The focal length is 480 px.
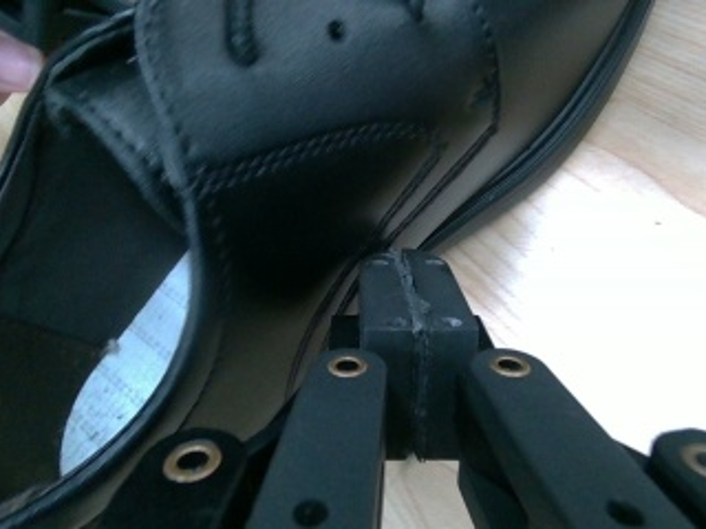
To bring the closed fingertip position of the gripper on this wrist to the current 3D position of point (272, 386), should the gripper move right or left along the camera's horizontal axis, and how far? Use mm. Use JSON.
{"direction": "left", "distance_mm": 28}

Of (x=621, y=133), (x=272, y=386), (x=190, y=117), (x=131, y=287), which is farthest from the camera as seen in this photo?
(x=131, y=287)

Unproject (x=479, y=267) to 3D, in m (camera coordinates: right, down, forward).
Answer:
(0.041, 0.001, 0.153)

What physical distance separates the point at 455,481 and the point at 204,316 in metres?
0.097

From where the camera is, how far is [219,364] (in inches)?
3.30

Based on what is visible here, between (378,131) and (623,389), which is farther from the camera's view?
(623,389)

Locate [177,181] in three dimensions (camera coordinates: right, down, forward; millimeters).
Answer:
(-29, -14, 81)

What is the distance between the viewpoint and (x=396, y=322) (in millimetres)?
79

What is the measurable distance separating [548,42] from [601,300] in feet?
0.244

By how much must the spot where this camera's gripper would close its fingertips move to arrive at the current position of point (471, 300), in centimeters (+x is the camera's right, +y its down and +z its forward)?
(2.7, 0.5, 3.8)

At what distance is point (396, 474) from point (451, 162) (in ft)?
0.310

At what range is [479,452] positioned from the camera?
0.070 m

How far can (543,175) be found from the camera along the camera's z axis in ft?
0.499

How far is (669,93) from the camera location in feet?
0.489

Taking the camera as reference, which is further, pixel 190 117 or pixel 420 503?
pixel 420 503

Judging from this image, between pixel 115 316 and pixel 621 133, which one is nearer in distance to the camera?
pixel 621 133

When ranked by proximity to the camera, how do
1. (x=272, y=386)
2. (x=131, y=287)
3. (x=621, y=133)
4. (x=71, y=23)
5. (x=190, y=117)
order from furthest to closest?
(x=131, y=287), (x=621, y=133), (x=71, y=23), (x=272, y=386), (x=190, y=117)

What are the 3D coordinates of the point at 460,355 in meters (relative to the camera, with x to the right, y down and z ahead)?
(0.017, 0.015, 0.078)

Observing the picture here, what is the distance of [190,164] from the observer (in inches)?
3.15

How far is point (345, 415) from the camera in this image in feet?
0.200

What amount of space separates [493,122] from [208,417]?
3.30 inches

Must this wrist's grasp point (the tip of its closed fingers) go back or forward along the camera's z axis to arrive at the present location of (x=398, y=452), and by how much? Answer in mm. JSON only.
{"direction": "back", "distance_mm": 30}

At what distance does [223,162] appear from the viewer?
82 mm

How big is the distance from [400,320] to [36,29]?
12.3 centimetres

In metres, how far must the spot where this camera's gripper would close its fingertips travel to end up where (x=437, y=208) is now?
0.023

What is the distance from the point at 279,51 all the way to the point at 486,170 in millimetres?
64

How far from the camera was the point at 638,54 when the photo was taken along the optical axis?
157 mm
